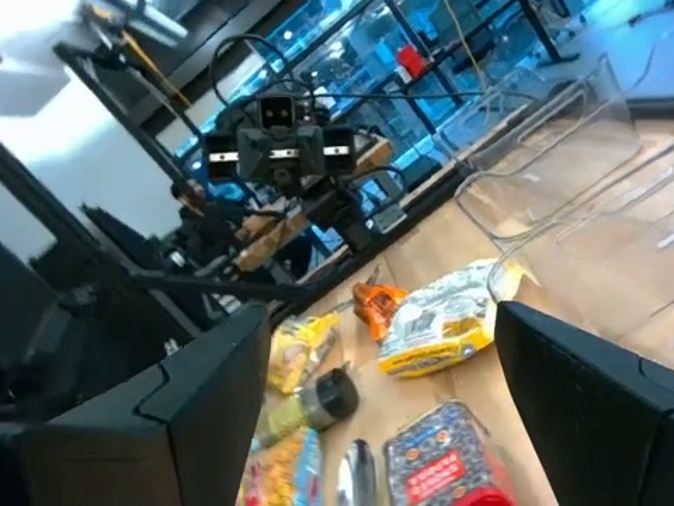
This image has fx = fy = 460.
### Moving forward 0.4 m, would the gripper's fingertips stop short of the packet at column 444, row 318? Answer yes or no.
no

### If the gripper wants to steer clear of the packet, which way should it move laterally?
left

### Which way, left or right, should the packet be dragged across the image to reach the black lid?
left

